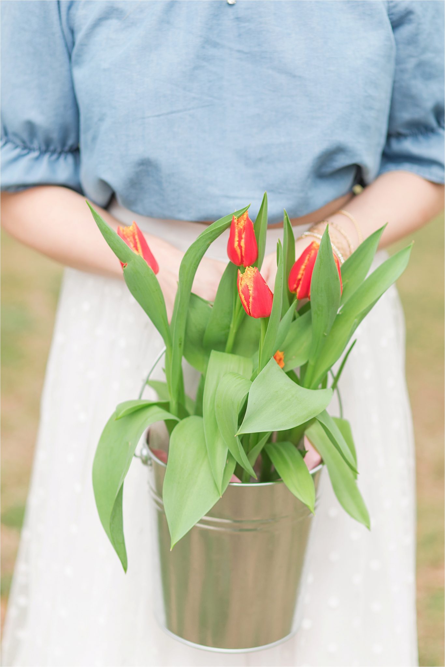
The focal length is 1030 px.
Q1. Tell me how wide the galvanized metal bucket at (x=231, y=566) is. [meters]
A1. About 0.185 m across.

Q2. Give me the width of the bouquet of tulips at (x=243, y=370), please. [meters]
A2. Approximately 0.350 m.

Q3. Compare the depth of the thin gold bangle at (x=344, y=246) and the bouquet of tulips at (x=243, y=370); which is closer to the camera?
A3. The bouquet of tulips is closer to the camera.

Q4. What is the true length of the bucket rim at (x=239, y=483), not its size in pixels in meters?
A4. Roughly 0.178 m at its longest.

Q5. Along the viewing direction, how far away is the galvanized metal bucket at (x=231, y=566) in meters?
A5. About 1.076 m from the camera.

